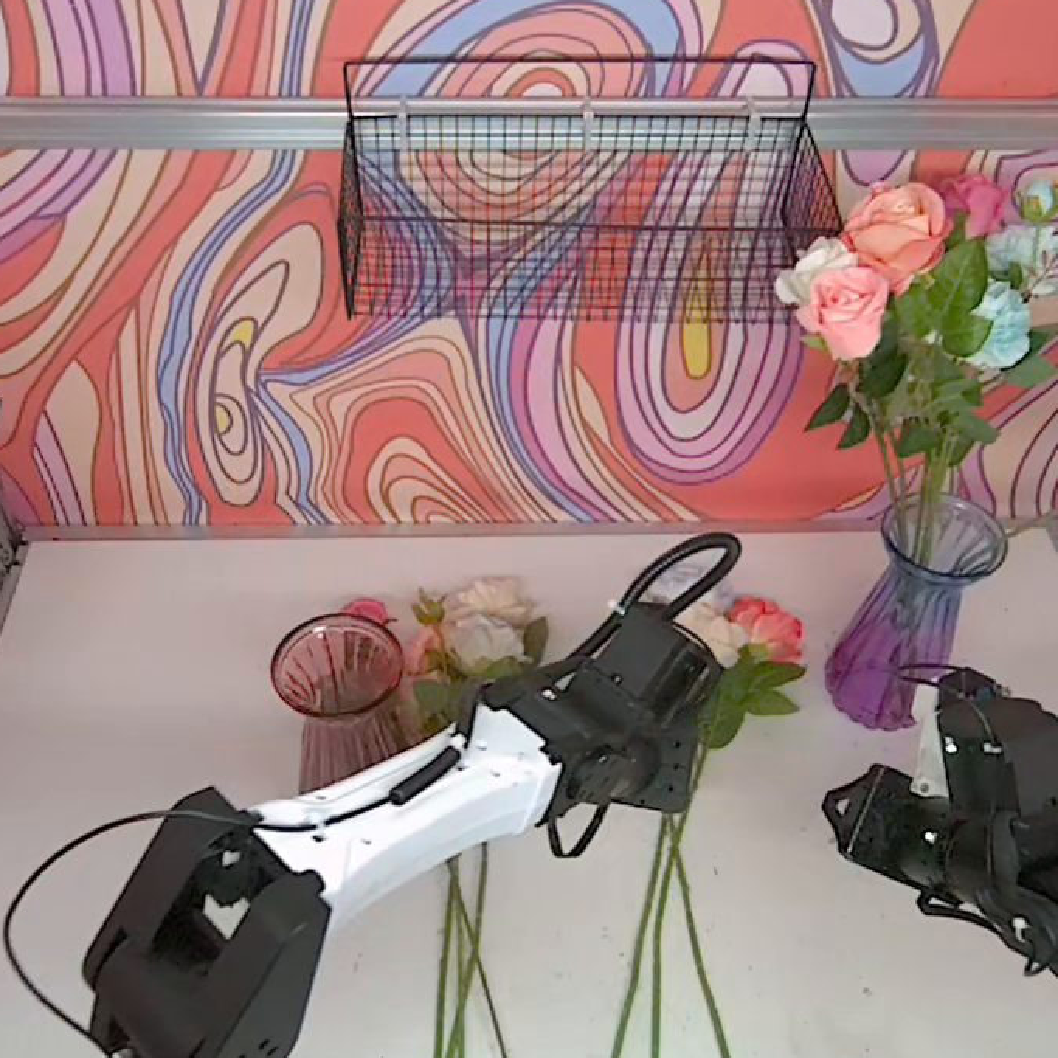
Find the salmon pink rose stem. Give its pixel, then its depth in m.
(897, 230), 0.779 m
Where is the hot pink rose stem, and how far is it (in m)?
(981, 205), 0.885 m
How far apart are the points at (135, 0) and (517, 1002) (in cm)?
83.2
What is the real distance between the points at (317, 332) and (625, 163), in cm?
33.2
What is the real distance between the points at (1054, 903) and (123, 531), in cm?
101.6
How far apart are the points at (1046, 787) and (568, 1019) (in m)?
0.427
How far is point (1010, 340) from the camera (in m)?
0.848
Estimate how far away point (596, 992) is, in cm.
91.1
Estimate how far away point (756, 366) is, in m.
1.133
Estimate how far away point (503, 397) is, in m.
1.157
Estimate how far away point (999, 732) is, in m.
0.623
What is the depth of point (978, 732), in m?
0.638
